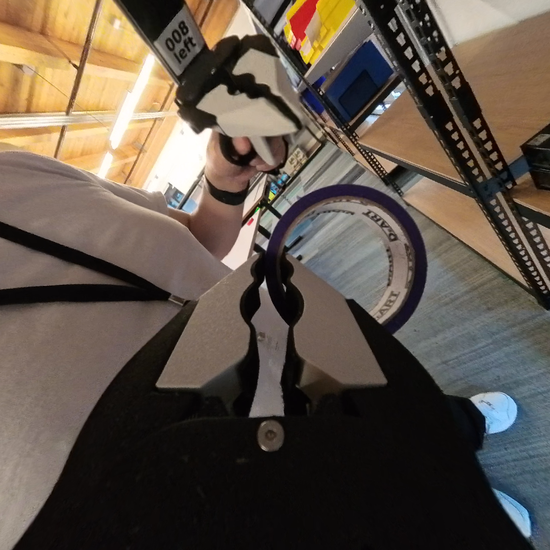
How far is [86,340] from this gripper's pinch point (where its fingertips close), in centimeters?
16.9

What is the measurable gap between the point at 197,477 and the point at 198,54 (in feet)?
0.99

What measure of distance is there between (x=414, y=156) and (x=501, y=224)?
43.7cm

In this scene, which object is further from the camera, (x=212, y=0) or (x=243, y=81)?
(x=212, y=0)

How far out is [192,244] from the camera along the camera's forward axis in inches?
12.58

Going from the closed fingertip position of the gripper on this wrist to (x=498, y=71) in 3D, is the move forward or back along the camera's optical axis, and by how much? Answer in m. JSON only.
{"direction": "forward", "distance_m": 0.695}

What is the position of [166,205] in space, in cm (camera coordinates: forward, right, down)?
(40.7, -19.1, -12.2)

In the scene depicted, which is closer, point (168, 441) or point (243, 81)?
point (168, 441)

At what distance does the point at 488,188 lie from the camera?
24.89 inches

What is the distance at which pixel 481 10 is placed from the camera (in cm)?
103.7

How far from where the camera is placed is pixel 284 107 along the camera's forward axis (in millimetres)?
140

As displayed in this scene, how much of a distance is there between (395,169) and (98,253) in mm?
2556

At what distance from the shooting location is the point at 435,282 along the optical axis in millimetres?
1297

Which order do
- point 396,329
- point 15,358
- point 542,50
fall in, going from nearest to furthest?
point 396,329
point 15,358
point 542,50

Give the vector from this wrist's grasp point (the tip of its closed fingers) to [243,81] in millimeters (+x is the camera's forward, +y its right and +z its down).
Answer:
(21, -22, -132)

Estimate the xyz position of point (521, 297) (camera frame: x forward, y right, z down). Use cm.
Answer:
(96.4, 102.9, 9.5)

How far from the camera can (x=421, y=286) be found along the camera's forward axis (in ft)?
0.45

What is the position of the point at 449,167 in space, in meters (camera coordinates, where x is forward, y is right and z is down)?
(0.755, 0.570, -0.352)

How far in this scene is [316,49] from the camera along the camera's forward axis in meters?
1.04

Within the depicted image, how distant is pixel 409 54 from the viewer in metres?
0.48

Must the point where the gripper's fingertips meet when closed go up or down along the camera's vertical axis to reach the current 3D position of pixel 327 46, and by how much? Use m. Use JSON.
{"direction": "up", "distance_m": 0.745}

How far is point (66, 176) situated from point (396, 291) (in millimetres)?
383

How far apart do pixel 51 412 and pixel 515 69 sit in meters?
1.40

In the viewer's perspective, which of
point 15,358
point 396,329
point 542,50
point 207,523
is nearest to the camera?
point 207,523

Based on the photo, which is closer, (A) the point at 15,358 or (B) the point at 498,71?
(A) the point at 15,358

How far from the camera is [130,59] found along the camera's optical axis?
3.69m

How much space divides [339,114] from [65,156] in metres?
4.55
